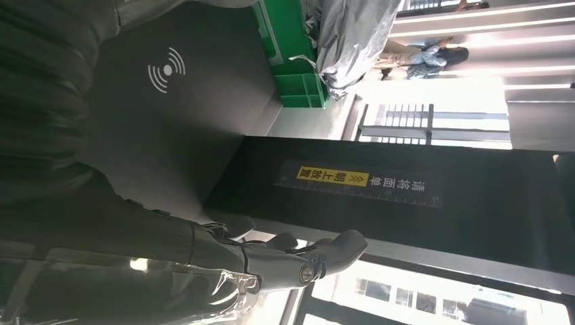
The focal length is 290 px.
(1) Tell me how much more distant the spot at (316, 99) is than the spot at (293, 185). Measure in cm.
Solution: About 19.5 cm.
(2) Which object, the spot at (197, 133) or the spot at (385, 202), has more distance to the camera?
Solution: The spot at (197, 133) is the farther one.
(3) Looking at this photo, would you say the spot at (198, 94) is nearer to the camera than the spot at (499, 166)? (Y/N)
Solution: N
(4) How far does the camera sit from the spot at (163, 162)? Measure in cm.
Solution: It's roughly 34.6 cm from the lens.
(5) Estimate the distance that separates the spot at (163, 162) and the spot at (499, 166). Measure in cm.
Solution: 38.0 cm
